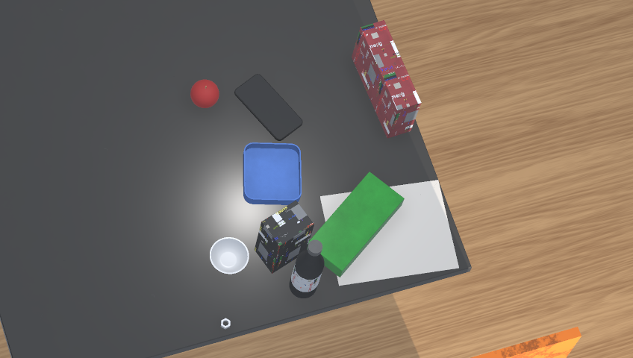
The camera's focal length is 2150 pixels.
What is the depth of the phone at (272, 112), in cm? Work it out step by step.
Actual size ≈ 15.6 cm
Edge pixels: (245, 82), (291, 132)
Size in the image = √((291 - 245)² + (132 - 82)²) = 68 px
Distance = focal length × actual size / size in the image = 2150 × 15.6 / 68 = 493.2 cm
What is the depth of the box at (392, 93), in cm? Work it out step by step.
Actual size ≈ 25.5 cm
Edge pixels: (363, 27), (408, 130)
Size in the image = √((408 - 363)² + (130 - 27)²) = 112 px
Distance = focal length × actual size / size in the image = 2150 × 25.5 / 112 = 489.5 cm
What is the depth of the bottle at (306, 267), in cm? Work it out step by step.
Actual size ≈ 5.6 cm
Edge pixels: (295, 264), (321, 272)
Size in the image = √((321 - 295)² + (272 - 264)²) = 27 px
Distance = focal length × actual size / size in the image = 2150 × 5.6 / 27 = 445.9 cm
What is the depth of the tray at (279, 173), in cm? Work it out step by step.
Actual size ≈ 12.7 cm
Edge pixels: (243, 173), (301, 173)
Size in the image = 301 - 243 = 58 px
Distance = focal length × actual size / size in the image = 2150 × 12.7 / 58 = 470.8 cm
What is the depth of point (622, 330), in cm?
537.4
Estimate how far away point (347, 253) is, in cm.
462.7
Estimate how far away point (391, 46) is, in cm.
471.5
